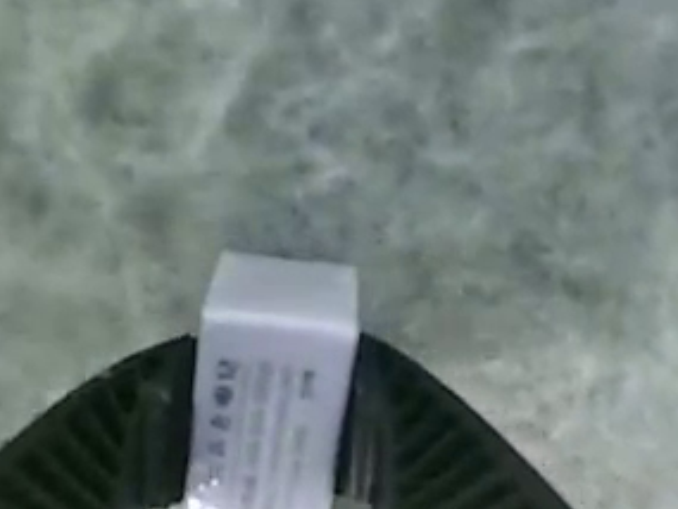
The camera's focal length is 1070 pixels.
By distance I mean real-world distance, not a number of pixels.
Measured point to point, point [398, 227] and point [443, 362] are two centimetres apart.
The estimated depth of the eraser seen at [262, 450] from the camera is twelve centimetres.
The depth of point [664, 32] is eleven centimetres.
